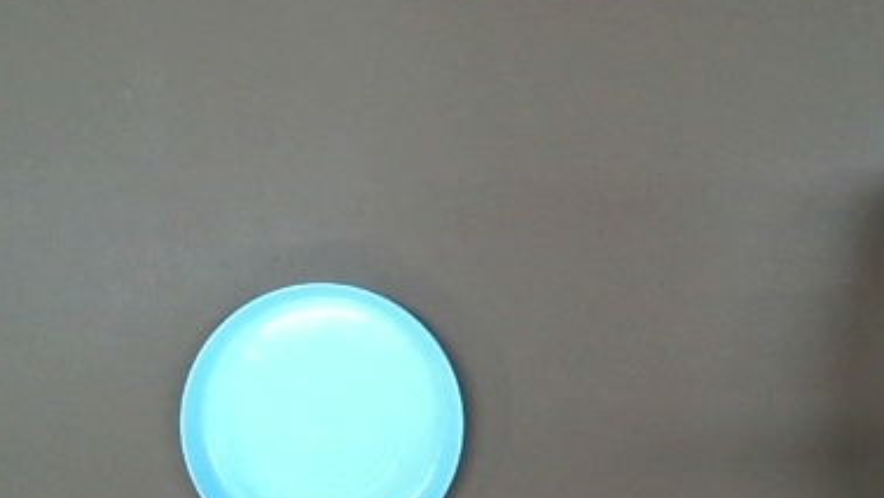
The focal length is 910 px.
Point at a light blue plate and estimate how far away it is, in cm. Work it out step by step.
Position in the image: (321, 417)
Endpoints: (181, 424), (461, 424)
Size in the image = 461 - 181 = 280 px
True size ~ 18.5 cm
Depth = focal length * true size / size in the image = 910 * 18.5 / 280 = 60.1 cm
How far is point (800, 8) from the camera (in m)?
0.61
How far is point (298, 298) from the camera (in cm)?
60.1
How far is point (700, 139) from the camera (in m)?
0.61
